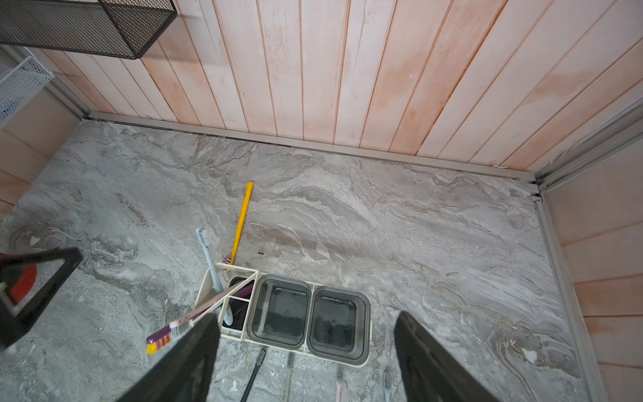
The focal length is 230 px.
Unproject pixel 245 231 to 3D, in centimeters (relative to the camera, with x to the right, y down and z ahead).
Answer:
(-13.1, 6.3, 46.5)

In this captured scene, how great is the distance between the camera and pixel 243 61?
17.50 inches

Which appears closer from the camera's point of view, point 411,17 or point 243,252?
point 411,17

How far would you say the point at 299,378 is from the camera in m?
0.355

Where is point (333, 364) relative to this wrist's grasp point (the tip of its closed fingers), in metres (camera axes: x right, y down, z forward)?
(0.040, 0.199, 0.266)

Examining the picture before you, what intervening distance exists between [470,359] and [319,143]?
48.3 cm

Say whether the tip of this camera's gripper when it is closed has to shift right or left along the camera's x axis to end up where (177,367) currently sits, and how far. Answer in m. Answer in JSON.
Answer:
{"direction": "left", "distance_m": 0.039}

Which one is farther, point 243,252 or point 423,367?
point 243,252

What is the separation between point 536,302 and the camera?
393mm

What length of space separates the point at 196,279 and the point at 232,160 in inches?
10.21

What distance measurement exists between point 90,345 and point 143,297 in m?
0.098

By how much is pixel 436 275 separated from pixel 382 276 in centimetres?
10.0

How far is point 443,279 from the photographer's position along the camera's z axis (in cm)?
41.3

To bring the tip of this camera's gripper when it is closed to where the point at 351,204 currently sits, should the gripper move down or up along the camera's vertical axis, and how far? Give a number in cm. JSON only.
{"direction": "up", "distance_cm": 3.9}

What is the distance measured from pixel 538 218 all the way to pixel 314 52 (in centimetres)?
54.7

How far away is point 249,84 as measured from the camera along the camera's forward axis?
0.486 meters

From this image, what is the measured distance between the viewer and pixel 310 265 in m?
0.431

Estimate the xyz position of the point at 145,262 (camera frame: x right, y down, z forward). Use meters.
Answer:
(-0.322, 0.119, 0.443)

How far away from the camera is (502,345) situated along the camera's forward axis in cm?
36.7

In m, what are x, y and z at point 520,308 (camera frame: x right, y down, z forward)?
(0.369, 0.178, 0.390)

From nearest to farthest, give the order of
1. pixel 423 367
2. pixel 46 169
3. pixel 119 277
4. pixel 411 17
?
pixel 423 367
pixel 411 17
pixel 119 277
pixel 46 169

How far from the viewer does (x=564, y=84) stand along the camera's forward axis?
35.0 cm

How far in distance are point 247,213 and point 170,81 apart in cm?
34.6

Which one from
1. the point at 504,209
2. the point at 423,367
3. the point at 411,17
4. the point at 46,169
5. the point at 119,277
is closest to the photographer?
the point at 423,367

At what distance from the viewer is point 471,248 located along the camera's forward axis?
1.433 ft

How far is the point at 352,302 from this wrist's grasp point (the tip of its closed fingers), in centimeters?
23.9

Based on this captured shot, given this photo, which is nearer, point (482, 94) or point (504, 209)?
point (482, 94)
